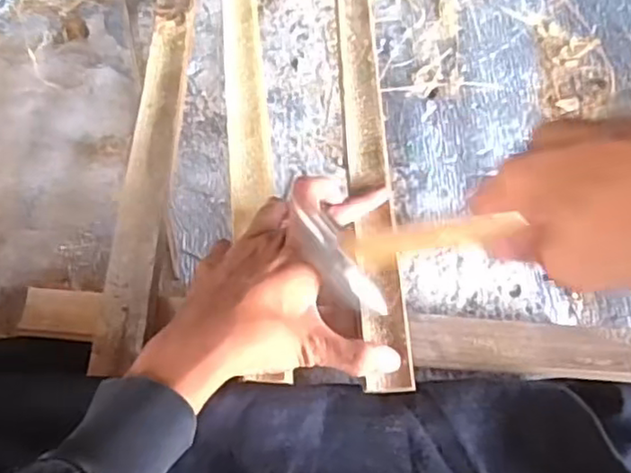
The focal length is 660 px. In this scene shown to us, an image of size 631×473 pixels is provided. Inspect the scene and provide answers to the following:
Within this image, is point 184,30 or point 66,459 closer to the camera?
point 66,459

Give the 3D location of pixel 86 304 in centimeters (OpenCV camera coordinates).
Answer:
(-16.0, 4.8, 44.1)

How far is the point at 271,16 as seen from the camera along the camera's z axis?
2.157 feet

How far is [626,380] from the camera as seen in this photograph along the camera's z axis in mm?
460

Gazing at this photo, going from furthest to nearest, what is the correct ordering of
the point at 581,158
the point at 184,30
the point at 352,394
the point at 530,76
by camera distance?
1. the point at 530,76
2. the point at 184,30
3. the point at 352,394
4. the point at 581,158

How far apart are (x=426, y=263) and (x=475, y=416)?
114 mm

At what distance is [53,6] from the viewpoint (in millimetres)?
639

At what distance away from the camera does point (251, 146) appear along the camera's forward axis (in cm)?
52.6

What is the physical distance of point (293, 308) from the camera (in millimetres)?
415

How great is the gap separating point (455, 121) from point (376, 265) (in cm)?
22.2

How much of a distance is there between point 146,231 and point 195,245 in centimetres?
9.8

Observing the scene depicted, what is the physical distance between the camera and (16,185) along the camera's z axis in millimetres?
551

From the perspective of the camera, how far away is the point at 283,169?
1.972ft

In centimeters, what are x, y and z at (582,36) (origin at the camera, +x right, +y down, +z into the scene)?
(25.4, -19.4, 68.0)

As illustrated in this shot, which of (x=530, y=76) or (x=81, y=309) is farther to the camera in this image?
(x=530, y=76)

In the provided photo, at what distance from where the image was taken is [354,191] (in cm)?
50.4

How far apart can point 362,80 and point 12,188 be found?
0.319 m

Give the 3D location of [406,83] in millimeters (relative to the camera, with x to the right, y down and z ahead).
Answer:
(83, -144, 640)

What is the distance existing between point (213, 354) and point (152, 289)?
3.92 inches

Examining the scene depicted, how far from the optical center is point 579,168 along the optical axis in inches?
11.37

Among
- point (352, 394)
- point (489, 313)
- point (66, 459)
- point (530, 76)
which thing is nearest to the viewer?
point (66, 459)

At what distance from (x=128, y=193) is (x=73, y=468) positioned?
0.228m

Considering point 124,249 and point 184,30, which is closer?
point 124,249
